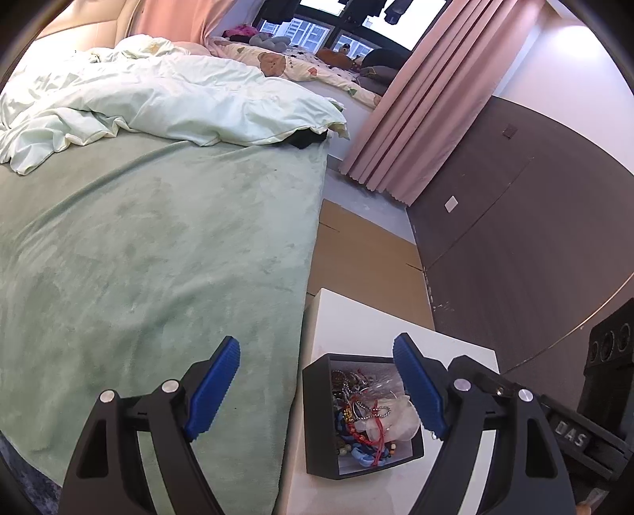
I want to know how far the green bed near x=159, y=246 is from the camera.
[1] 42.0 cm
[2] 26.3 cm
[2] 26.3 cm
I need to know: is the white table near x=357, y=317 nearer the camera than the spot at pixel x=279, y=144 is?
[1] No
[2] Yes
[2] Yes
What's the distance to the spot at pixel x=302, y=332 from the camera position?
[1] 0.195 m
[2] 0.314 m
[2] 0.314 m
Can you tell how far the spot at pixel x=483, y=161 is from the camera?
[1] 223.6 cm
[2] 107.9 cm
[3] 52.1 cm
[2] 107.9 cm
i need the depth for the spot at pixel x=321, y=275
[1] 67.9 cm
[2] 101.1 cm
[2] 101.1 cm
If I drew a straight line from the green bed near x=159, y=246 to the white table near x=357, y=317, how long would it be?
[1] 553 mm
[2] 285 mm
[2] 285 mm
